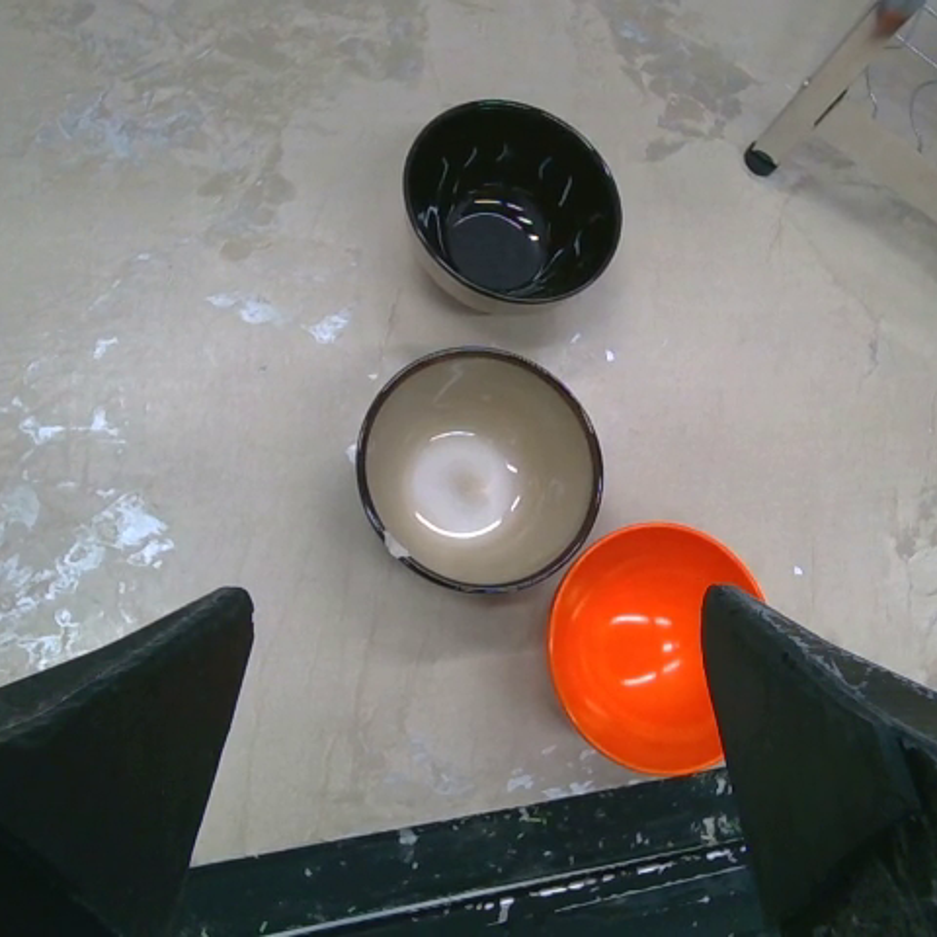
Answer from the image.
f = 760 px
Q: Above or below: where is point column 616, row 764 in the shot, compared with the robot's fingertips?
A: below
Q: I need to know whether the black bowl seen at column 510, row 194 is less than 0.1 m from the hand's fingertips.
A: nope
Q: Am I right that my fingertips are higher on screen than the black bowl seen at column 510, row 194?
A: nope
